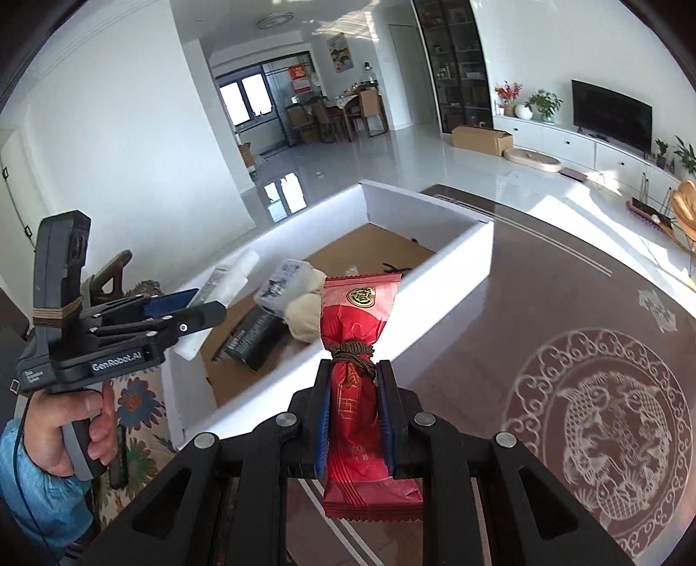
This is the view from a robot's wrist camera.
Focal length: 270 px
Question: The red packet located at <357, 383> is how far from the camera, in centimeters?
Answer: 10.9 centimeters.

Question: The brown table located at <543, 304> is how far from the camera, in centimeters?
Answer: 32.3 centimeters.

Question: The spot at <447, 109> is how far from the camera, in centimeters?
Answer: 262.4 centimeters.

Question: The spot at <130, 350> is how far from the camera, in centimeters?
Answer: 11.2 centimeters.

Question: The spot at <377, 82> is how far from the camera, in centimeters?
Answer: 334.2 centimeters.

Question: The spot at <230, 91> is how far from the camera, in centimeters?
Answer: 364.3 centimeters.

